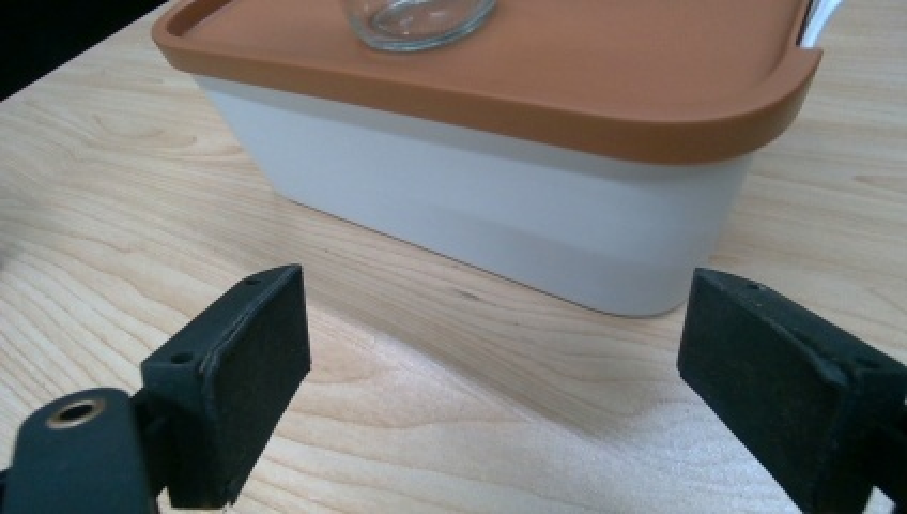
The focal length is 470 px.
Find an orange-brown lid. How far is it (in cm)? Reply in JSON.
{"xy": [651, 80], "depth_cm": 12.9}
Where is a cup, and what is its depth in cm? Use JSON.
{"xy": [401, 26], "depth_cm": 16.0}
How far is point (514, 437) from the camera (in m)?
0.160
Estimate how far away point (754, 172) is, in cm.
21.6
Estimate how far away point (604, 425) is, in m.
0.157
